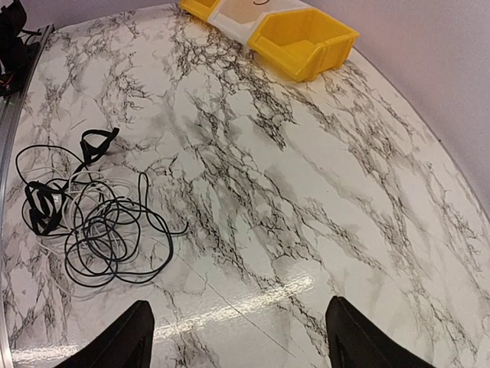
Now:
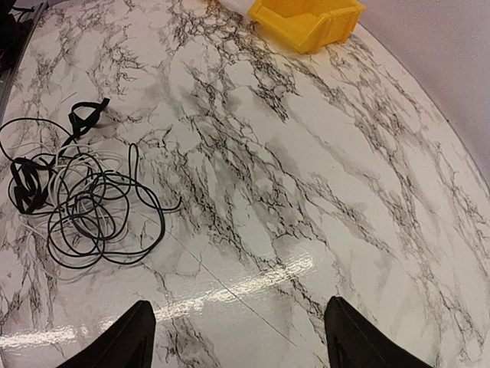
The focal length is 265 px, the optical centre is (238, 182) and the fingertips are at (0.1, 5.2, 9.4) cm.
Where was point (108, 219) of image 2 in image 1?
[119, 242]
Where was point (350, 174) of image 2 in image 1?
[343, 198]
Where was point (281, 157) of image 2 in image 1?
[279, 184]
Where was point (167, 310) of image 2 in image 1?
[175, 325]
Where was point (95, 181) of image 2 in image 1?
[108, 206]
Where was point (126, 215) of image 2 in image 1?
[138, 239]
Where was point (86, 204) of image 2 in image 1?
[99, 227]
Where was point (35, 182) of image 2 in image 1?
[50, 205]
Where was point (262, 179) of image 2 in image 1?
[262, 204]
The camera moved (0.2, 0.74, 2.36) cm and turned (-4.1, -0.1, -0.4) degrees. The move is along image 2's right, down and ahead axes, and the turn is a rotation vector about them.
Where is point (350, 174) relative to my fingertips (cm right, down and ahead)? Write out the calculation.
Same point in image 1: (343, 198)
Lens distortion: small
Without the rotation = (343, 198) rotated by (4.1, 0.1, 0.4) degrees = (343, 180)
Shift in x = 343 - 350 = -7 px, too small to triangulate
Depth by eye ~ 28.5 cm
Right of the camera ~ 12.8 cm
Down from the camera ~ -0.9 cm
Offset = (right, down, depth) - fingertips = (12.8, -0.9, 28.5) - (0.1, 5.2, 9.4) = (12.7, -6.1, 19.1) cm
Is that point where the fingertips would close? no
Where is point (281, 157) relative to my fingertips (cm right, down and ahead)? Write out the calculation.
Same point in image 1: (279, 184)
Lens distortion: small
Without the rotation = (279, 184) rotated by (4.1, 0.1, 0.4) degrees = (280, 165)
Shift in y = 165 - 157 = 8 px, too small to triangulate
Depth by eye ~ 28.5 cm
Right of the camera = (x - centre x) * depth / focal length = (281 - 238) * 28.5 / 265 = 4.6 cm
Down from the camera = (y - centre y) * depth / focal length = (157 - 182) * 28.5 / 265 = -2.7 cm
Offset = (right, down, depth) - fingertips = (4.6, -2.7, 28.5) - (0.1, 5.2, 9.4) = (4.5, -7.9, 19.1) cm
Is that point where the fingertips would close? no
